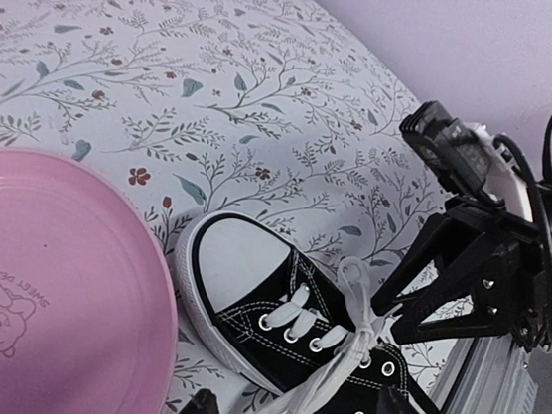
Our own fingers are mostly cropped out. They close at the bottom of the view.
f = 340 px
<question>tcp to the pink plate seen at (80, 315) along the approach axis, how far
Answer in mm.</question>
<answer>It's 59 millimeters.</answer>
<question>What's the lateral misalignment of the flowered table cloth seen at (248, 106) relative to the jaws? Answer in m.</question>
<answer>Maybe 0.050 meters left.</answer>
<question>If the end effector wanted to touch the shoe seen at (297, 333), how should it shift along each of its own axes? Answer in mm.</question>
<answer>The hand-frame displacement from the fingertips to the shoe seen at (297, 333) is 1 millimeter left, 40 millimeters down and 78 millimeters forward.</answer>
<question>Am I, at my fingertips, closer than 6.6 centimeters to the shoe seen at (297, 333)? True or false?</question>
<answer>false</answer>
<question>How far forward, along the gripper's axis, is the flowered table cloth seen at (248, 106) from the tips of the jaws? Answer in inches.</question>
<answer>10.9 inches ahead.</answer>
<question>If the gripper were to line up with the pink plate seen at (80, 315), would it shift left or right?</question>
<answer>The pink plate seen at (80, 315)? left.</answer>
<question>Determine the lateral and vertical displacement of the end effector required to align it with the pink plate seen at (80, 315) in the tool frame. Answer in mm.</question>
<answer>Move the gripper 119 millimeters left and 20 millimeters down.</answer>
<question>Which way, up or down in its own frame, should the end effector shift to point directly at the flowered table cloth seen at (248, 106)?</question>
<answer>Shift up.</answer>
